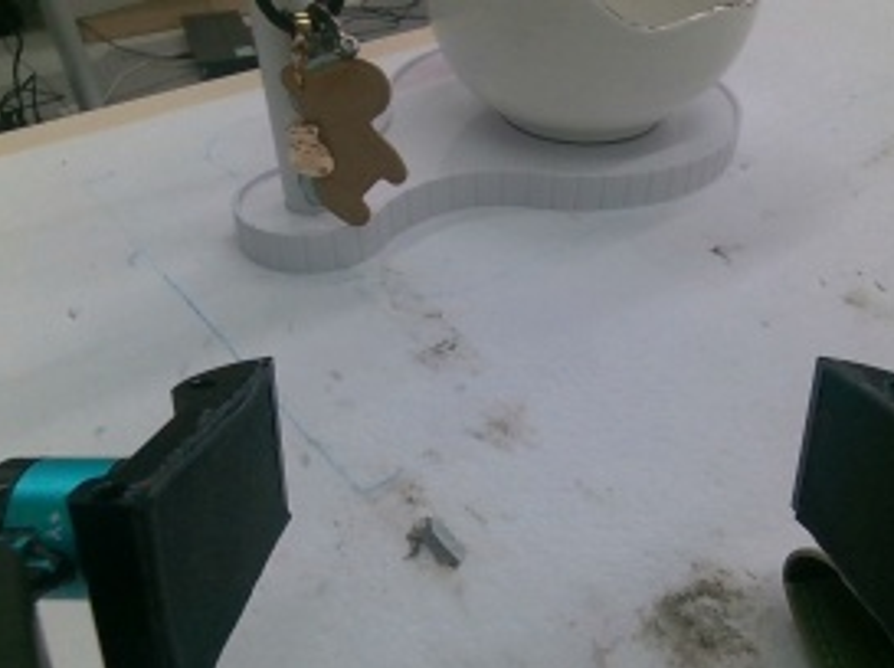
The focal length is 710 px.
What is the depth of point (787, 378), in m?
0.222
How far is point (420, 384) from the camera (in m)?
0.214
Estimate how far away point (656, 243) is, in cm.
27.6
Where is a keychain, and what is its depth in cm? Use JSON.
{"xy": [335, 83], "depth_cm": 21.5}
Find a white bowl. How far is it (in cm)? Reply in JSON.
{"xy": [587, 67], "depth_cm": 25.8}
